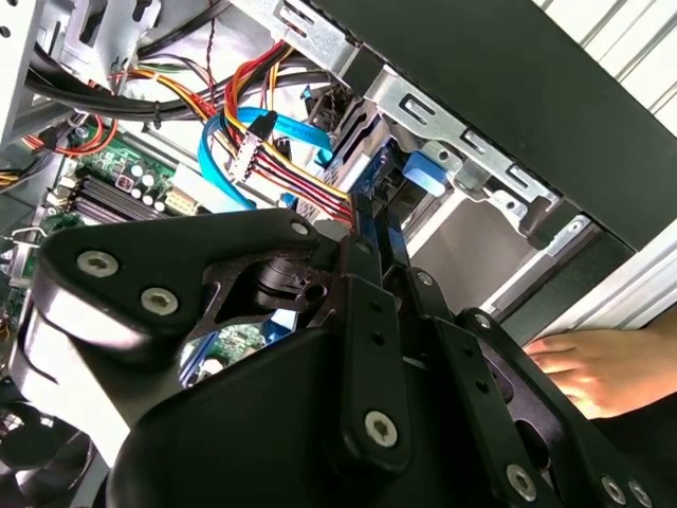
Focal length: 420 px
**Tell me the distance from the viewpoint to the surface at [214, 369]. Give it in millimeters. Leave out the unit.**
401

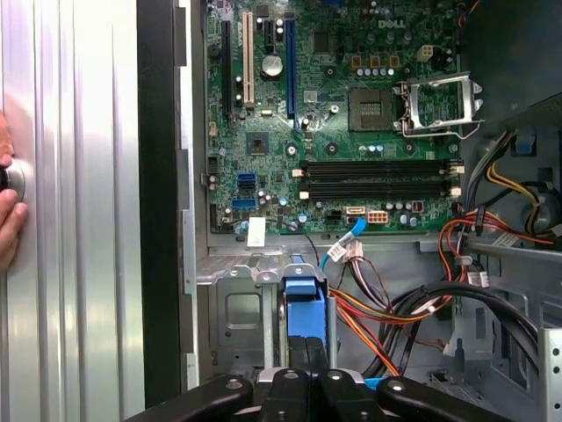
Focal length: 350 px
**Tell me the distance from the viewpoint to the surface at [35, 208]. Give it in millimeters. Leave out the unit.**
349

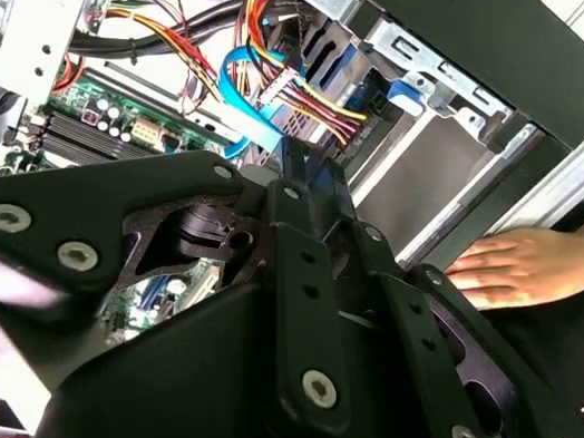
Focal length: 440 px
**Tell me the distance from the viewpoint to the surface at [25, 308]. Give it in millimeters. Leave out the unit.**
66

